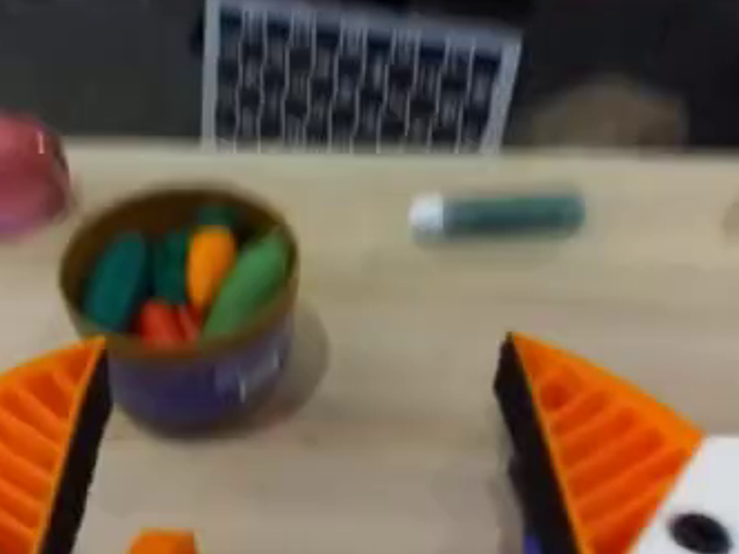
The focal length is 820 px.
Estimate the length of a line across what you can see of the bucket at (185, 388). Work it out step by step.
Real span ≈ 15.1 cm
Opposite edges: (141, 193), (248, 408)
Apparent span = √((248 − 141)² + (408 − 193)²) = 240 px
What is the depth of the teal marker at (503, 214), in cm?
62.1
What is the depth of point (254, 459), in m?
0.484
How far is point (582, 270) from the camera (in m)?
0.597
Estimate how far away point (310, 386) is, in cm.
52.2
